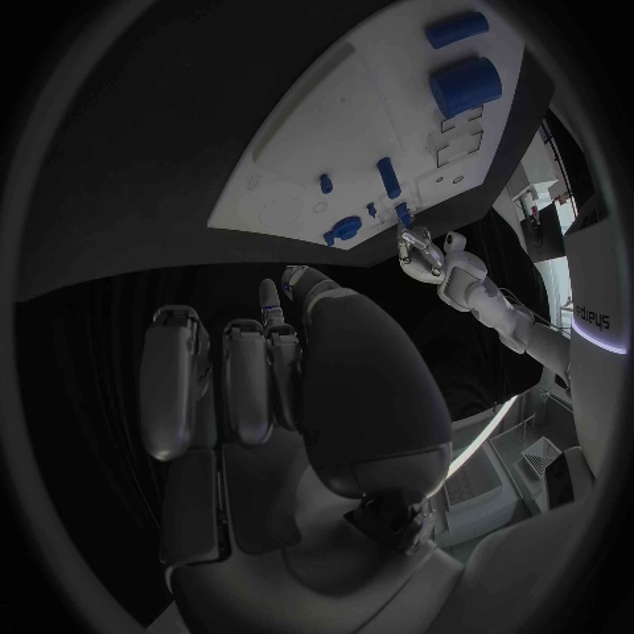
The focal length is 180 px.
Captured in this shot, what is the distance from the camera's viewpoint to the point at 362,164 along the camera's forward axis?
0.163 meters

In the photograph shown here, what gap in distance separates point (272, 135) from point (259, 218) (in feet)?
0.412

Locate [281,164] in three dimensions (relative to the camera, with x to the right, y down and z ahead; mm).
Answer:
(-27, -108, 135)

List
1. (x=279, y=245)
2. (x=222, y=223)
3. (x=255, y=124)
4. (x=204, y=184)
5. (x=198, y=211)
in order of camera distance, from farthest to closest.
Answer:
(x=279, y=245)
(x=222, y=223)
(x=198, y=211)
(x=204, y=184)
(x=255, y=124)

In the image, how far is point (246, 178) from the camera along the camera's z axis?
15.2 centimetres

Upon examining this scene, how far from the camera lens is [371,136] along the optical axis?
128mm

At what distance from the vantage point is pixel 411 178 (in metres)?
0.223

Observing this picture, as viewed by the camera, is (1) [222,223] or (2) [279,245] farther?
(2) [279,245]

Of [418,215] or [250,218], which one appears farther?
[418,215]

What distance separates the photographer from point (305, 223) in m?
0.283

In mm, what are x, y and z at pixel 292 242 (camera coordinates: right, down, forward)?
(-41, -120, 349)

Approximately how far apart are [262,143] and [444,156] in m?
0.212

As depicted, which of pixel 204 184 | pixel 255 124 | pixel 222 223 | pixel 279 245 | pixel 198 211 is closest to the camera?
pixel 255 124

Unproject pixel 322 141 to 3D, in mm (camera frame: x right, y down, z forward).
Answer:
(9, -119, 124)

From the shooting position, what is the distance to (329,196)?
22.6 centimetres

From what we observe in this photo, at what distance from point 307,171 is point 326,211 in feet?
0.386

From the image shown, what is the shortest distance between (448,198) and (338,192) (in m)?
0.300

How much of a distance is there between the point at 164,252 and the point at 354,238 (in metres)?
0.403

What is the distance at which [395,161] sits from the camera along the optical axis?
0.544 ft

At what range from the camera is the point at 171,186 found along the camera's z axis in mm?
122

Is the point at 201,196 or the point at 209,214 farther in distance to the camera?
the point at 209,214

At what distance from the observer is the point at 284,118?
98 mm

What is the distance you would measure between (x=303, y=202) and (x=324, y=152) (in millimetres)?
92
